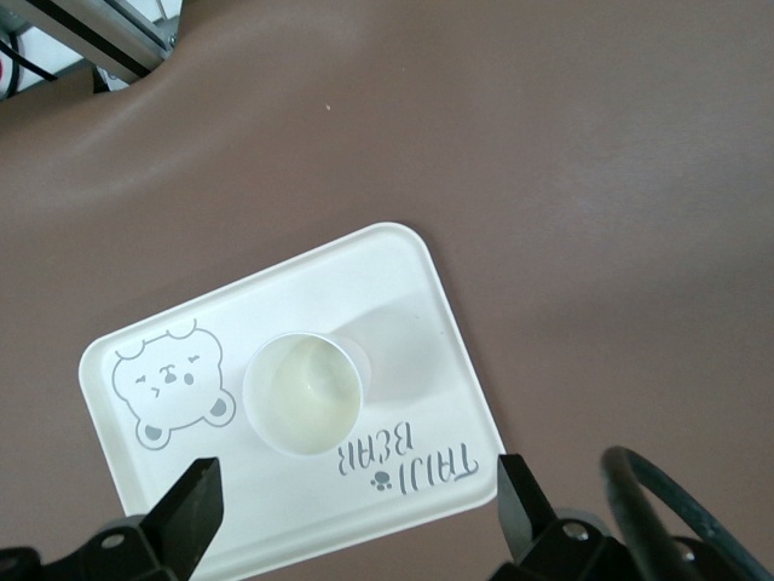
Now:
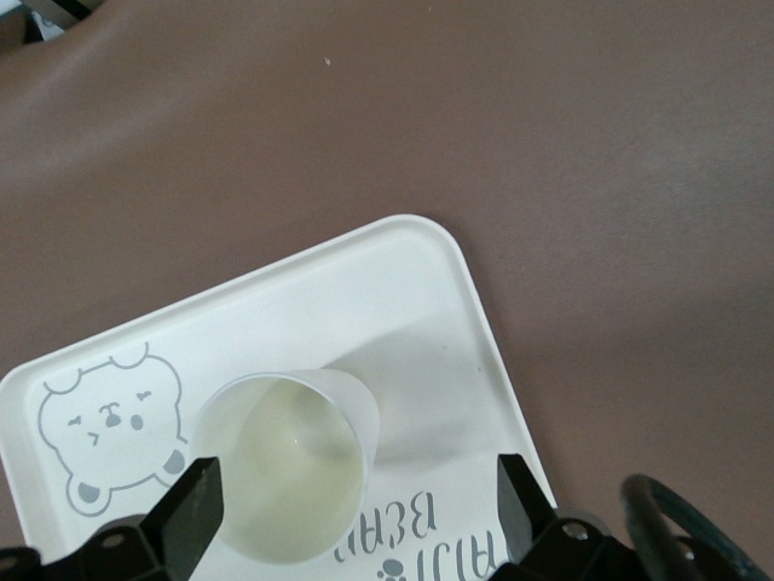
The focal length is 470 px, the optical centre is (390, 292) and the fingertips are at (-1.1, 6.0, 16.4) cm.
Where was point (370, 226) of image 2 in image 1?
[361, 231]
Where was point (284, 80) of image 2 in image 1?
[295, 121]
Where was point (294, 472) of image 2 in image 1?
[309, 407]
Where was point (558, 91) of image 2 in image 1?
[495, 131]
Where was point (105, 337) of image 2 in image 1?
[163, 316]
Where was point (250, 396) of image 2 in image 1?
[280, 352]
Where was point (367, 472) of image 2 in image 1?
[362, 407]
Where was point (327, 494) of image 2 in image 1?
[334, 419]
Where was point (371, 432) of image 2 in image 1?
[365, 379]
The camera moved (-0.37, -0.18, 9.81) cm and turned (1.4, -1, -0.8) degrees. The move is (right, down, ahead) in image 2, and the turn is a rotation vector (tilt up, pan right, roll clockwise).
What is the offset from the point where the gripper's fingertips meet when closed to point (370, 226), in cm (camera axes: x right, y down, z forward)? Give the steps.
Same point in image 1: (361, 231)
Lens distortion: small
Without the rotation = (361, 231) rotated by (-1.4, 1, 0.8) degrees = (370, 242)
Parallax in y = 242 - 226 = 16 px
Pixels from centre = 242 - 292 = -50 px
Depth = (focal length · move down - pixels from centre · move ahead) / parallax = (470 · (-0.18) - (-50) · 9.81) / 16 = (-84.6 - (-490.5)) / 16 = 405.9 / 16 = 25.4 cm
Right of the camera = (x - centre x) · depth / focal length = (370 - 390) · 25.4 / 470 = -1.1 cm
Down from the camera = (y - centre y) · depth / focal length = (226 - 292) · 25.4 / 470 = -3.6 cm
Offset = (right, down, depth) - fingertips = (-1.1, -3.6, 25.4) - (-1.1, 6.0, 16.4) = (0.0, -9.6, 9.0) cm
Is that point where the fingertips would close? no
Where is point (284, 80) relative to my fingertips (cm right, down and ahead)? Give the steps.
Same point in image 1: (295, 121)
Lens distortion: small
Without the rotation = (295, 121) rotated by (-1.4, 1, 0.8) degrees = (307, 133)
Parallax in y = 133 - 80 = 53 px
Pixels from centre = 133 - 292 = -159 px
Depth = (focal length · move down - pixels from centre · move ahead) / parallax = (470 · (-0.18) - (-159) · 9.81) / 53 = (-84.6 - (-1559.79)) / 53 = 1475.19 / 53 = 27.8 cm
Right of the camera = (x - centre x) · depth / focal length = (284 - 390) · 27.8 / 470 = -6.3 cm
Down from the camera = (y - centre y) · depth / focal length = (80 - 292) · 27.8 / 470 = -12.5 cm
Offset = (right, down, depth) - fingertips = (-6.3, -12.5, 27.8) - (-1.1, 6.0, 16.4) = (-5.2, -18.5, 11.4) cm
Is that point where the fingertips would close? no
